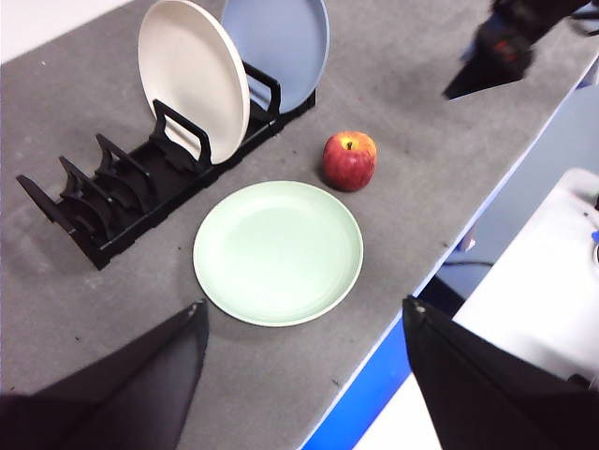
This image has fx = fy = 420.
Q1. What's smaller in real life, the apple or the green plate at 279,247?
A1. The apple

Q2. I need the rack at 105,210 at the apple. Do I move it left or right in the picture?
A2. Right

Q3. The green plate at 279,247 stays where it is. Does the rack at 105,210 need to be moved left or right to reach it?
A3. Right

